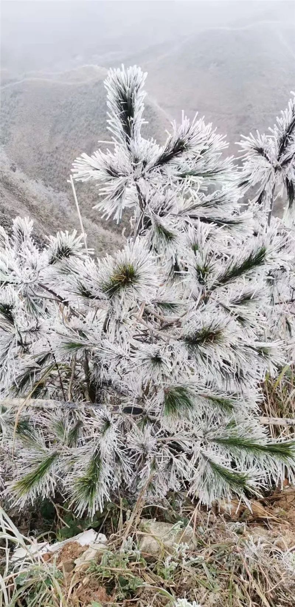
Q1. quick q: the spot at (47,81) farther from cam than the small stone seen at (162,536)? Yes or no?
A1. yes

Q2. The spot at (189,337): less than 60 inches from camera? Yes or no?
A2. yes

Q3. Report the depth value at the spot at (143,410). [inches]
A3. 58.3 inches

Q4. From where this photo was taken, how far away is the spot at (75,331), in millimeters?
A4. 1351 millimeters

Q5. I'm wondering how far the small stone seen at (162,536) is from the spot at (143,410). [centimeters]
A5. 37.3 centimeters

